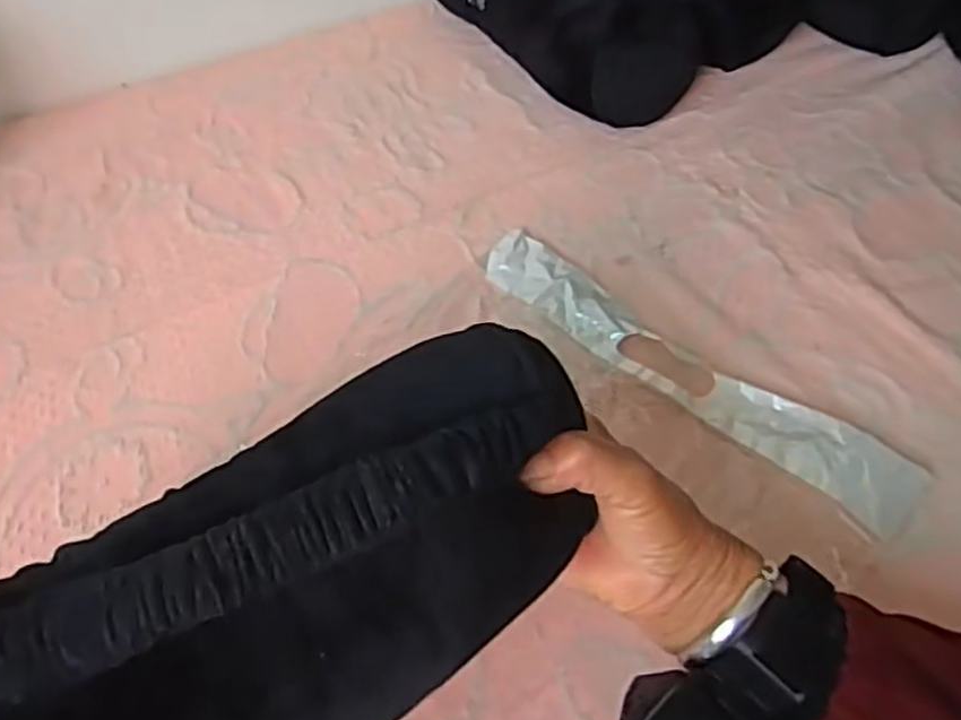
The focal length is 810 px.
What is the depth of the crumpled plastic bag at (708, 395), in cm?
51.8
